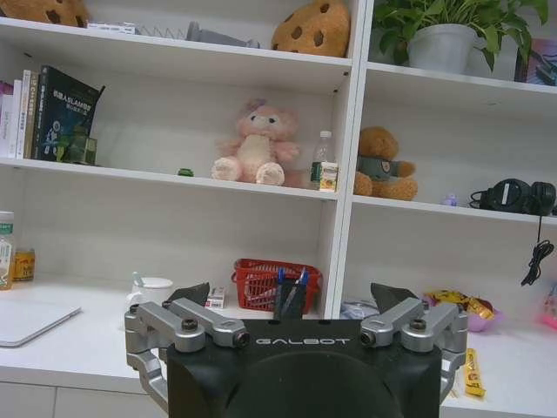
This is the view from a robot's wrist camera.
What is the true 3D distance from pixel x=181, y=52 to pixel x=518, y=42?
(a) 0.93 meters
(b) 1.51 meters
a

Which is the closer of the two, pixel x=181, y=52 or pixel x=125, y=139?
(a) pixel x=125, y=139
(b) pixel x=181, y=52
b

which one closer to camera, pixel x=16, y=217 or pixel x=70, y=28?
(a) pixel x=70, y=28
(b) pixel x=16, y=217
a

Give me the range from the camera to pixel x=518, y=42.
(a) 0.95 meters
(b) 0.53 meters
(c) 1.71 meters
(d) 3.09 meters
a

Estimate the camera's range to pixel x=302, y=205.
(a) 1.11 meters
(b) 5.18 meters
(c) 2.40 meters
a

